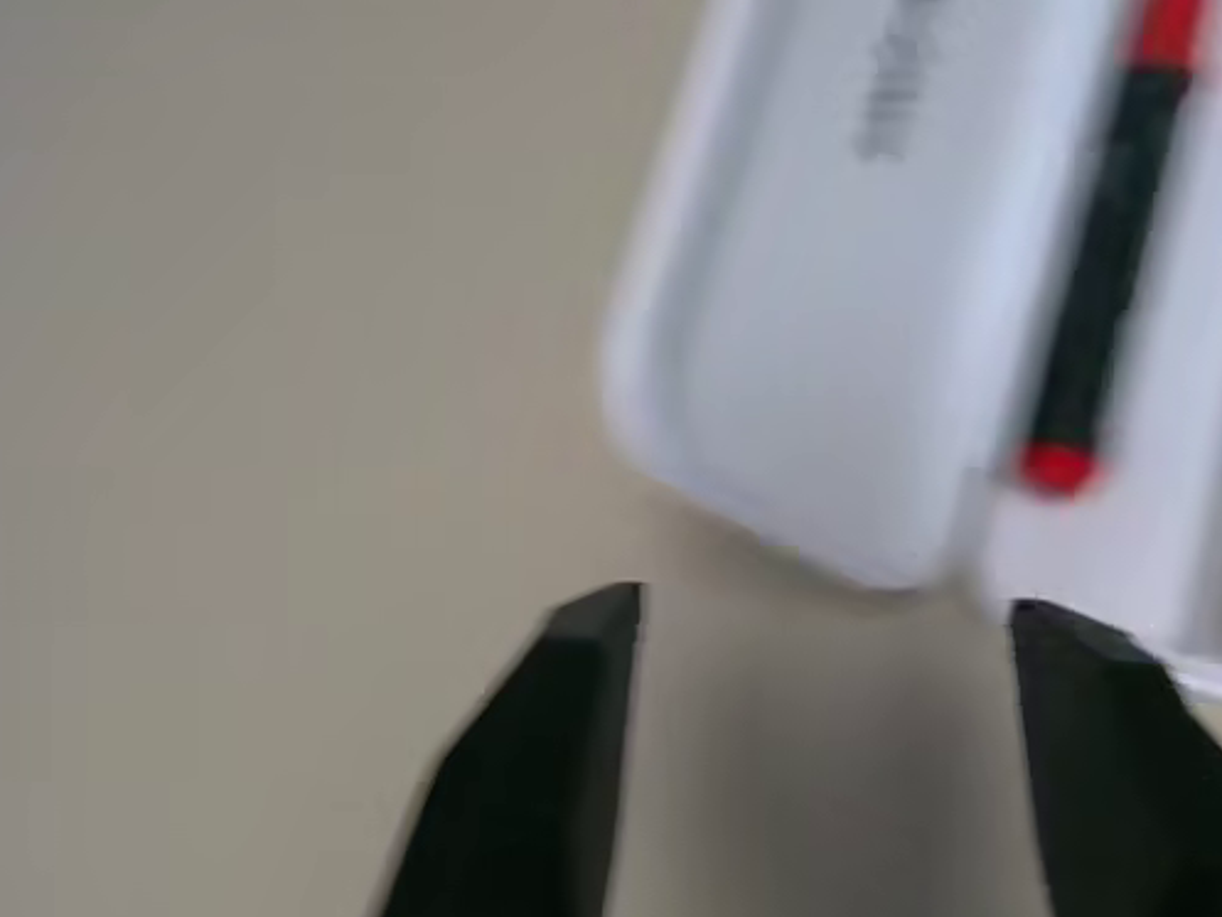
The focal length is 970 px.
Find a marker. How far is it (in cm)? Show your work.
Pixel: (1058, 463)
Edges: (1083, 233), (1143, 250)
Span in the image = sqrt((1143 - 1083)^2 + (250 - 233)^2) = 62 px
Actual span: about 1.2 cm
Distance from the camera = focal length * actual span / span in the image = 970 * 1.2 / 62 = 18.8 cm
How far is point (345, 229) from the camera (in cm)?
26.8
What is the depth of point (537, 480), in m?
0.233
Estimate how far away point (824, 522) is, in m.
0.166
